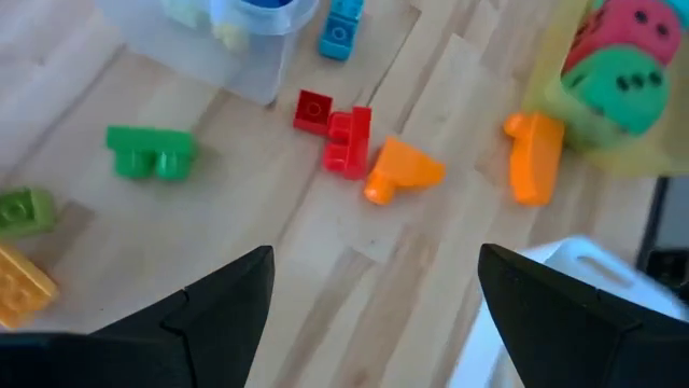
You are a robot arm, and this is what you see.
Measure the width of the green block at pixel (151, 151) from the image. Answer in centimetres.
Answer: 4.2
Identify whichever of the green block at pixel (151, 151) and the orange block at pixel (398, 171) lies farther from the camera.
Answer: orange block
